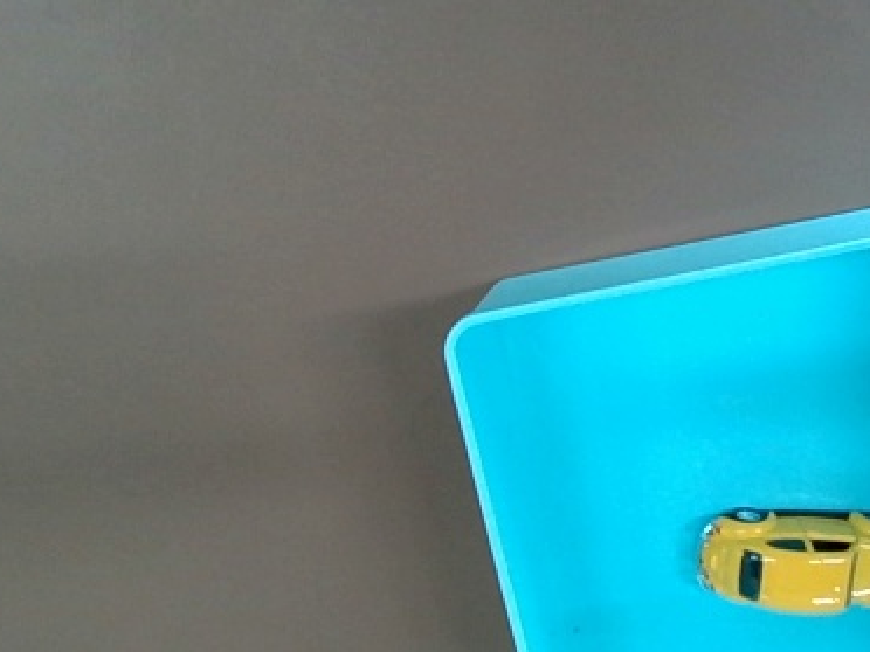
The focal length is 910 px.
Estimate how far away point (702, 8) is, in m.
0.397
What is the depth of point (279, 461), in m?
0.463
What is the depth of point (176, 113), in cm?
41.3
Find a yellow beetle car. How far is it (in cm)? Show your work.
Pixel: (815, 564)
Opposite edges: (803, 613), (807, 510)
Size in pixels = sqrt((807 - 803)^2 + (613 - 510)^2) = 103 px
Actual size ≈ 5.1 cm
Depth = focal length * actual size / size in pixels = 910 * 5.1 / 103 = 45.1 cm
